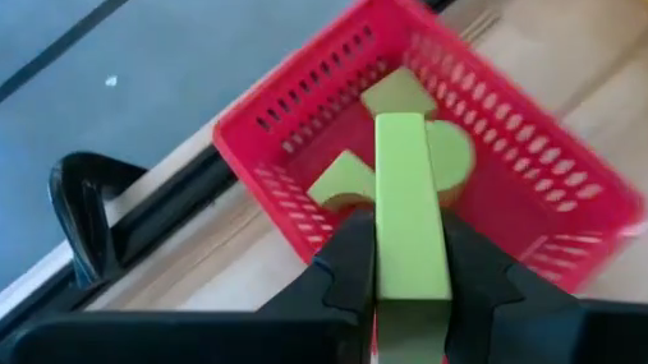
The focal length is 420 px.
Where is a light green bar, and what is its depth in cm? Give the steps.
Position in the image: (409, 213)
Edges: (376, 241), (444, 240)
Apparent size = sqrt((444 - 376)^2 + (241 - 240)^2) = 68 px
Physical size ≈ 1.4 cm
Depth = focal length * physical size / apparent size = 420 * 1.4 / 68 = 8.6 cm
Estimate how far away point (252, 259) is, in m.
0.234
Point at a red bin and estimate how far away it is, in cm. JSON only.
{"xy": [325, 118], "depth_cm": 23.4}
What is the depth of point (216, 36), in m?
1.246
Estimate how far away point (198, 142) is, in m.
0.254
